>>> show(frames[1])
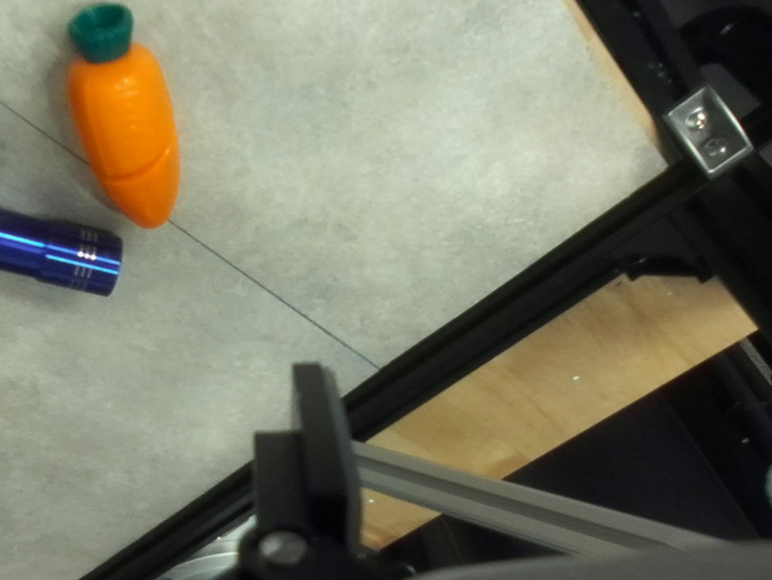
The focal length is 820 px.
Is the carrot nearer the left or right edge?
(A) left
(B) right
A
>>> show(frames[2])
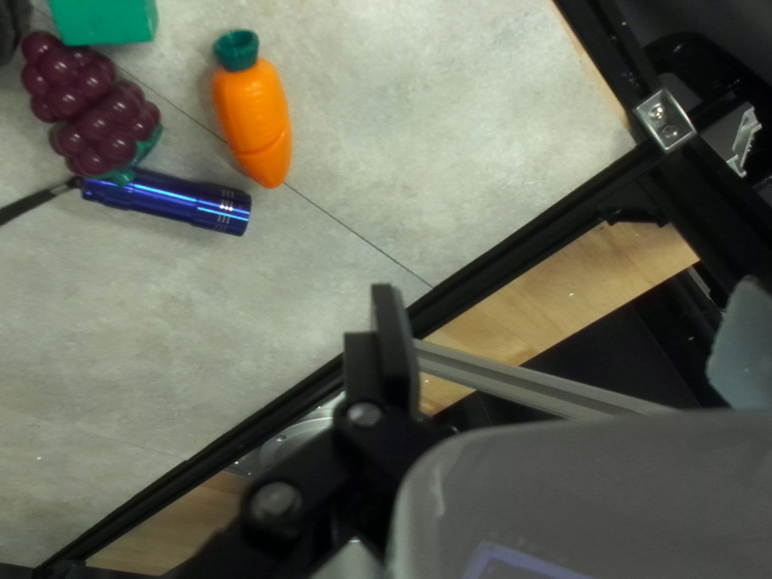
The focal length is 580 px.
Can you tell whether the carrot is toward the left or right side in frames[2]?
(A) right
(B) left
B
